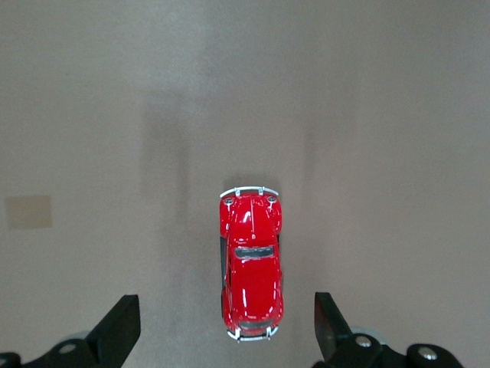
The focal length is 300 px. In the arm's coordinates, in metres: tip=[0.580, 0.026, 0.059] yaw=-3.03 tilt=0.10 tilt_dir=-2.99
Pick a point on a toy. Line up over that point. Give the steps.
Toy: pixel (252, 261)
Where the gripper would land: (226, 272)
Error right in the picture ≈ 0.017 m
Error up in the picture ≈ 0.009 m
Picture right, in the arm's axes = (cos(yaw), sin(yaw)) = (cos(-3.03), sin(-3.03)) = (-0.994, -0.111)
Picture up, in the arm's axes = (-sin(yaw), cos(yaw)) = (0.111, -0.994)
Move = error right · picture right + error up · picture up = 0.017 · (-0.994, -0.111) + 0.009 · (0.111, -0.994) = (-0.016, -0.011) m
Goal = tip + move = (0.580, 0.026) + (-0.016, -0.011) = (0.564, 0.015) m
Length of the move = √((-0.016)² + (-0.011)²) = 0.019 m
Lined up to begin with (within 0.02 m)? 0.019 < 0.02, so yes
